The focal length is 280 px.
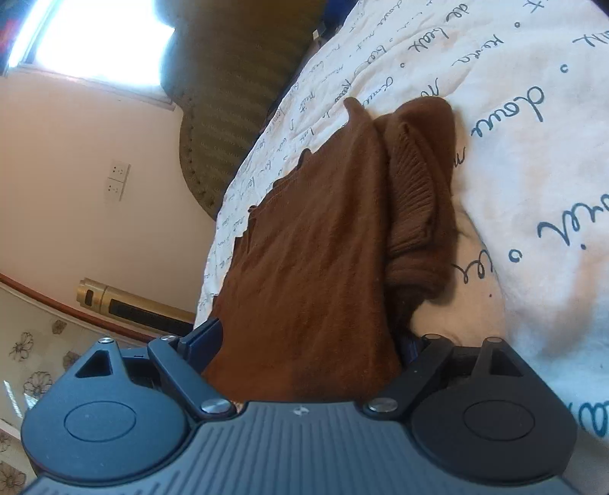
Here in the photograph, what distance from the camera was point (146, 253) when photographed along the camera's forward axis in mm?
1162

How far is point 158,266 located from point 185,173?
1.478 ft

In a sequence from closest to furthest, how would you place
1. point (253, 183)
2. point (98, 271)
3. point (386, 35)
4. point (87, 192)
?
point (386, 35), point (253, 183), point (87, 192), point (98, 271)

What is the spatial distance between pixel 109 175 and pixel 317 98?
3.561 feet

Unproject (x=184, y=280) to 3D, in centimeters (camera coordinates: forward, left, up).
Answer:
(124.2, 54.5, -10.9)

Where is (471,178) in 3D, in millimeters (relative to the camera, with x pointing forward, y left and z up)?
(110, -77, 36)

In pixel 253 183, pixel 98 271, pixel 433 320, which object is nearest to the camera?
pixel 433 320

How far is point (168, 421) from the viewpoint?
4.8 centimetres

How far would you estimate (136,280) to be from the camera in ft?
3.91

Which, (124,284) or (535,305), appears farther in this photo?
(124,284)

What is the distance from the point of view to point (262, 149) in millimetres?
526

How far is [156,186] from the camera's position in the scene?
1.07 m

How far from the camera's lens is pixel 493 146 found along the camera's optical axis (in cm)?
10.1

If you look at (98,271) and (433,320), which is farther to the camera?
(98,271)

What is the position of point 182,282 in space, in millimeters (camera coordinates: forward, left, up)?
(1246, 557, -122)

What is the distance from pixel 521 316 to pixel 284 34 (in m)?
1.25

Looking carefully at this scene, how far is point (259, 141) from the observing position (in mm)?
557

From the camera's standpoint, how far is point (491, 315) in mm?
88

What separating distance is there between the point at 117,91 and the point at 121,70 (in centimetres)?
10.1

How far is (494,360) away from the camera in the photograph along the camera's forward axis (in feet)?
0.23

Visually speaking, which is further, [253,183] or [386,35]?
[253,183]

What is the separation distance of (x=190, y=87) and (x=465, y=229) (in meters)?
1.15

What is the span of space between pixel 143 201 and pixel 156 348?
1215 millimetres
